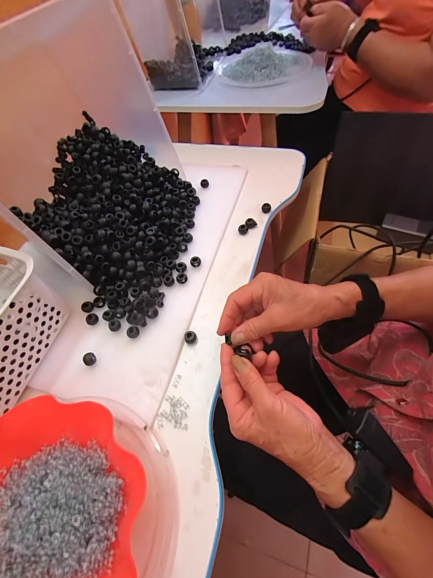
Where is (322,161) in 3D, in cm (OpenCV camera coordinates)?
(25.4, -30.3, 64.0)

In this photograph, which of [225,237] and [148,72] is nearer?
[225,237]

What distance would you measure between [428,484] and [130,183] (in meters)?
0.563

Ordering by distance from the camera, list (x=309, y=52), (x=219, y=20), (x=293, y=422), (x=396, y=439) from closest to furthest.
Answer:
(x=293, y=422)
(x=396, y=439)
(x=309, y=52)
(x=219, y=20)

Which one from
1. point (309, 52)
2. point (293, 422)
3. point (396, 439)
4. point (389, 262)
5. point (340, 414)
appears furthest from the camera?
point (309, 52)

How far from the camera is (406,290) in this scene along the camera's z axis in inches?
12.10

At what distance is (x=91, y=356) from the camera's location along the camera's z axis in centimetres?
37.2

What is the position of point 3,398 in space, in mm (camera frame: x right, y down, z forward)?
(-267, 138, 337)

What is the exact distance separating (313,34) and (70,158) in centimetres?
62.1

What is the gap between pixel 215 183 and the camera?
1.852 feet

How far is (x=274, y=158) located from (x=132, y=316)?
469mm

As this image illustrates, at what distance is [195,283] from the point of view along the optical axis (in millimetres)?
434

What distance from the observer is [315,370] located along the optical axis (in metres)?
0.439

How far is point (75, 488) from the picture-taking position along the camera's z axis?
0.271m

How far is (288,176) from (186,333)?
40.0 cm

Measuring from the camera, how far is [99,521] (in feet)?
0.870

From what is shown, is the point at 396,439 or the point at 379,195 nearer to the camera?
the point at 396,439

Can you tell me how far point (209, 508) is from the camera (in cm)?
28.4

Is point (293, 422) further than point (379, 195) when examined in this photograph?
No

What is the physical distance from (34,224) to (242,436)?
42.5 cm

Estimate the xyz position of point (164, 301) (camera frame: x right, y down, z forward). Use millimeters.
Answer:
(-80, 19, 417)

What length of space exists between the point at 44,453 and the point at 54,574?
0.107 meters

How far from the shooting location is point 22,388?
36.2 cm
